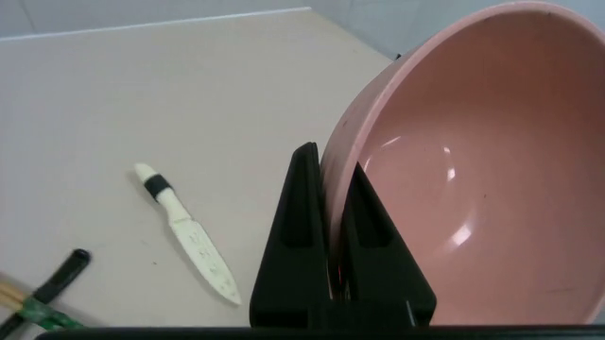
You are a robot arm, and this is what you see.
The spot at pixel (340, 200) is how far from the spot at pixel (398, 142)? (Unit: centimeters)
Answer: 7.9 cm
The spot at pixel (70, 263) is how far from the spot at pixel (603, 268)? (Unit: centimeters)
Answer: 38.6 cm
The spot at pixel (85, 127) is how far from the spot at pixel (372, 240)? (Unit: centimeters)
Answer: 48.9 cm
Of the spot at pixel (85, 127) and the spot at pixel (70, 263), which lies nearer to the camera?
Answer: The spot at pixel (70, 263)
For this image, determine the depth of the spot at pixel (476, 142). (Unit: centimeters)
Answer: 15.5 cm
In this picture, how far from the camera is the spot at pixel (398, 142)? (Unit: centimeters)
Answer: 15.2 cm
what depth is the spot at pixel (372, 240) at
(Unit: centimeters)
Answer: 8.2 cm
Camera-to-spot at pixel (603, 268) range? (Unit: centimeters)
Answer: 13.2 cm
